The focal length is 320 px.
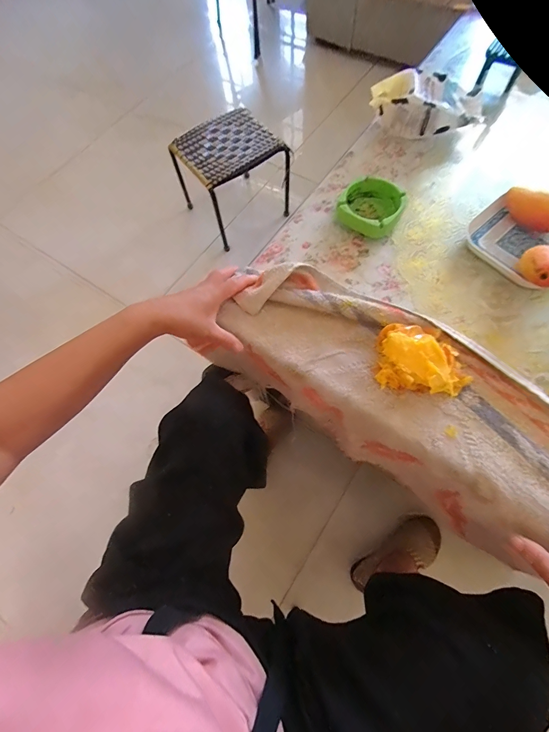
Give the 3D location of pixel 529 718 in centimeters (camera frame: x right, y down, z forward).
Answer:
(26.1, 36.1, 33.2)

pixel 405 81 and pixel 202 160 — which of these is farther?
pixel 202 160

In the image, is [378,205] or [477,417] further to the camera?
[378,205]

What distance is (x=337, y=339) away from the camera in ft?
1.46

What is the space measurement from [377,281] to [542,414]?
26.6cm

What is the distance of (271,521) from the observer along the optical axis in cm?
90.6

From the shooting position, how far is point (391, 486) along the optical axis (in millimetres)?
825

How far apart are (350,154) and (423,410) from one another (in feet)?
1.58

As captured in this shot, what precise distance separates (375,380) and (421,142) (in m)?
0.47

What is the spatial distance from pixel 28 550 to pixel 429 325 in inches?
38.75

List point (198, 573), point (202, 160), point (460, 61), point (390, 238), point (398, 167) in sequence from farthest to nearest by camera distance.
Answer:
point (202, 160), point (460, 61), point (398, 167), point (390, 238), point (198, 573)

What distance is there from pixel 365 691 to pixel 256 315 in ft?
1.64

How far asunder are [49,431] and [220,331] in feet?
0.75

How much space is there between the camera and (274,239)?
0.52 meters

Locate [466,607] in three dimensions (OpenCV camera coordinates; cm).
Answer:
(25.1, 31.6, 42.4)

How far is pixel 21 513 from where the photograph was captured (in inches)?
30.31

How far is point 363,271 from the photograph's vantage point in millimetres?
493

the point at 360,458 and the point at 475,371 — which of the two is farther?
the point at 360,458

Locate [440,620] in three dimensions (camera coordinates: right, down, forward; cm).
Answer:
(22.1, 33.9, 43.2)

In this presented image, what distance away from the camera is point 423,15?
126.8 centimetres

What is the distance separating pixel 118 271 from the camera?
4.458 ft

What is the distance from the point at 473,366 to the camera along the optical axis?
415mm

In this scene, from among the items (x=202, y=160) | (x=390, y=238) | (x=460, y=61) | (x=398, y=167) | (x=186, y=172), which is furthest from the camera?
(x=186, y=172)
